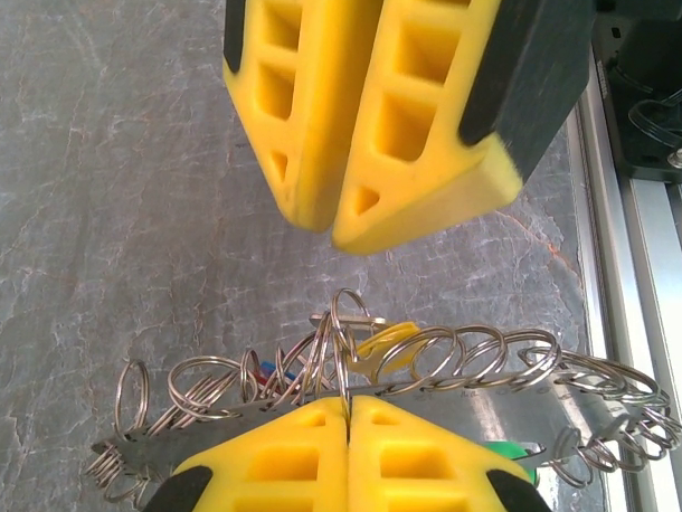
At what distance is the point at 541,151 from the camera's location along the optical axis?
0.09m

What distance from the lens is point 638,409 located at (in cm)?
11.8

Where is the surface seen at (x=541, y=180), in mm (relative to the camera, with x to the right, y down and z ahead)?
(134, -50, 291)

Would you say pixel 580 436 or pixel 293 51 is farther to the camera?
pixel 580 436

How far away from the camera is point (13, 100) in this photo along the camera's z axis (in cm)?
35.3

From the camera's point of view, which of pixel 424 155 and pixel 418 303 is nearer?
pixel 424 155

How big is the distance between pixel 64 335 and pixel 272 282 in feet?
0.39

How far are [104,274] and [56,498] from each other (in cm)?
11.8

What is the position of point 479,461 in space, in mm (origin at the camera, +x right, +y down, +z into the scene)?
(21, 31, 65)

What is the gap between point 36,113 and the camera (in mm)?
343

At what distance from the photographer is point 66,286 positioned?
25.9cm

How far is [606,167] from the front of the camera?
0.29m

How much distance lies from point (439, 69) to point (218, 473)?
7.5 centimetres

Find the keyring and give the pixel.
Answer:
(471, 362)

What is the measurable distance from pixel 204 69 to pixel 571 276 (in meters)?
0.32

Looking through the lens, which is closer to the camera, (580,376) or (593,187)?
(580,376)

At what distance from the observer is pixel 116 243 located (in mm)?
274

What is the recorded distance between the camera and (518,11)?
0.06 metres
